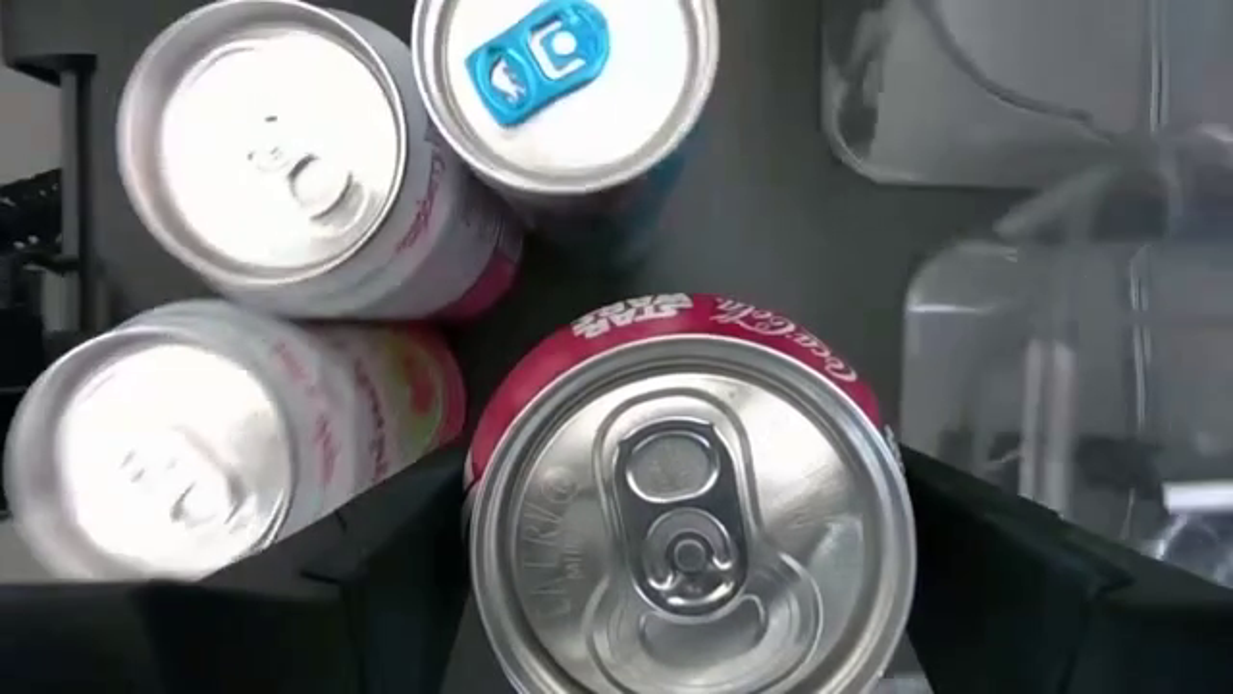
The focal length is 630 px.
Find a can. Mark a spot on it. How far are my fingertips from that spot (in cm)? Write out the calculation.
Where the fingertips would meet: pixel (678, 456), depth ≈ 10.9 cm
Can: pixel (696, 538), depth ≈ 7.7 cm
Forward = object depth - fingertip depth = 7.7 - 10.9 = -3.2 cm
Right of the fingertips ≈ -0.1 cm
Down from the fingertips ≈ 0.5 cm
Straight-line distance = sqrt(forward^2 + right^2 + down^2) = sqrt((-3.2)^2 + (-0.1)^2 + 0.5^2) = 3.2 cm
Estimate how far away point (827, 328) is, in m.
0.242
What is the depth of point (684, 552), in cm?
7.7
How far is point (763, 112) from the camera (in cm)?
24.1
